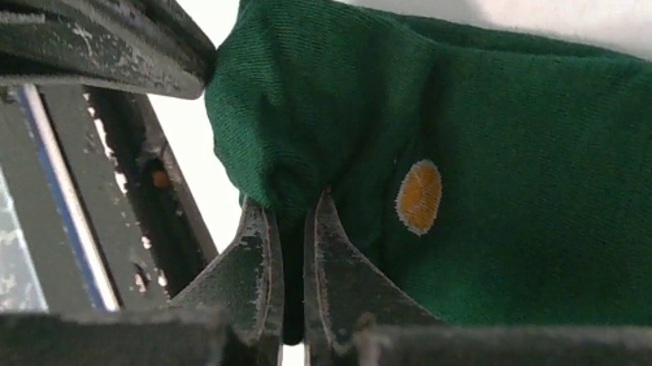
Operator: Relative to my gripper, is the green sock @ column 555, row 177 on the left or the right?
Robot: right
